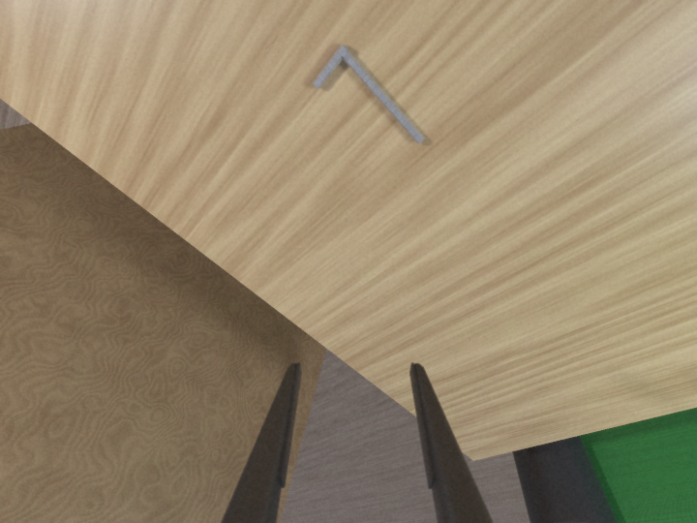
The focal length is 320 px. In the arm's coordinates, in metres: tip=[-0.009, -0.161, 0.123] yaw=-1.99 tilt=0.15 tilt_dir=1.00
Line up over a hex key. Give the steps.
Hex key: pixel (370, 84)
Going straight down, the gripper lands at: (377, 233)
Gap right in the image ≈ -0.006 m
Gap up in the image ≈ 0.083 m
Image right, in the arm's axes = (cos(yaw), sin(yaw)) = (cos(-1.99), sin(-1.99)) = (-0.407, -0.913)
Image up, in the arm's axes = (-sin(yaw), cos(yaw)) = (0.913, -0.407)
Move = gap right × image right + gap up × image up = -0.006 × (-0.407, -0.913) + 0.083 × (0.913, -0.407) = (0.078, -0.028) m
New position = tip + move = (-0.009, -0.161) + (0.078, -0.028) = (0.069, -0.189) m
Length of the move = √(0.078² + (-0.028)²) = 0.083 m
Lined up before the move (within 0.02 m)? 0.083 ≥ 0.02, so no
